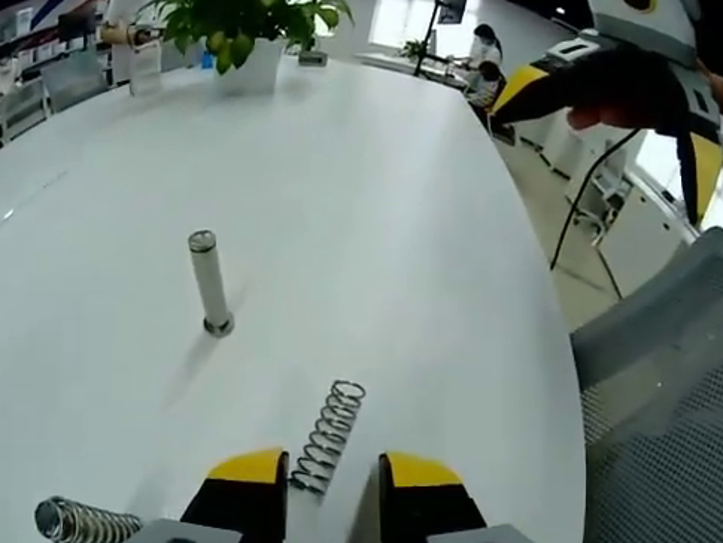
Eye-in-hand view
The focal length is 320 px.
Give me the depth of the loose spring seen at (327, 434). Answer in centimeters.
11.8cm
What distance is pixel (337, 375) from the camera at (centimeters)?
14.6cm
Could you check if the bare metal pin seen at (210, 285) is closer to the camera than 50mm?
no
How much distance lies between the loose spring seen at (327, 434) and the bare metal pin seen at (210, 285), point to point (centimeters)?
8.2cm
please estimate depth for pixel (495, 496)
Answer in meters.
0.111m
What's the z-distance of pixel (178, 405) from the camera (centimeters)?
11.5cm
